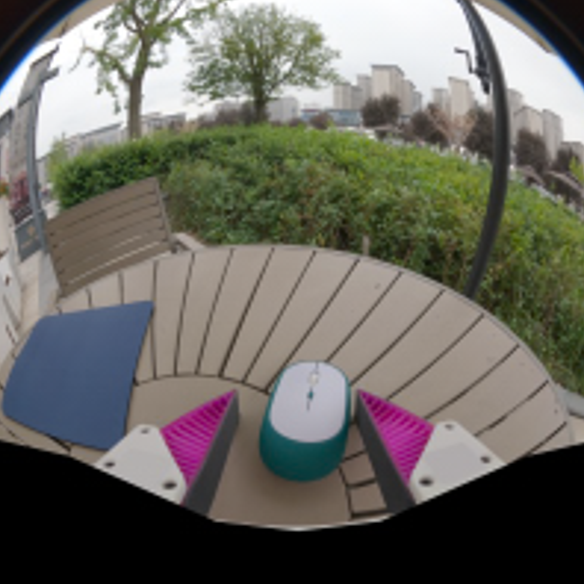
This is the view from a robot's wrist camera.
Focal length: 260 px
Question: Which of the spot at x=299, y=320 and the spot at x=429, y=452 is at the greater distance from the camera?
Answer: the spot at x=299, y=320

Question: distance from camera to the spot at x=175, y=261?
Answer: about 16.0 in

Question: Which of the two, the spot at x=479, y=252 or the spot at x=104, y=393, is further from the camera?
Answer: the spot at x=479, y=252

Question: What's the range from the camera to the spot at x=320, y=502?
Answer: about 5.0 in

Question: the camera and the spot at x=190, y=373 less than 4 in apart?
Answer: no

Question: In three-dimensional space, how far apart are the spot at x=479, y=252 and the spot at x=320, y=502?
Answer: about 28.0 in

